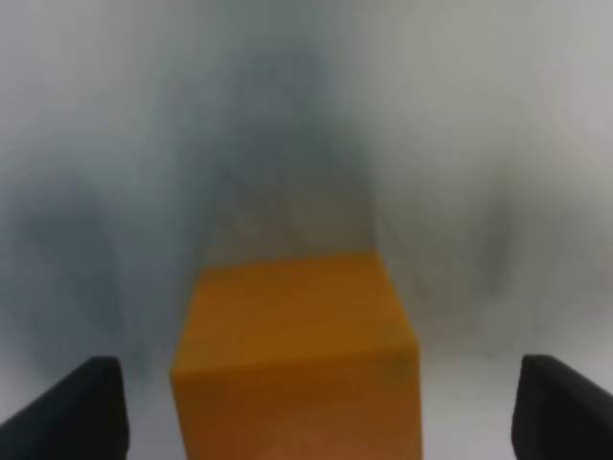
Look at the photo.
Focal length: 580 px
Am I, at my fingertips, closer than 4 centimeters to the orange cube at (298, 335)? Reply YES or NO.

YES

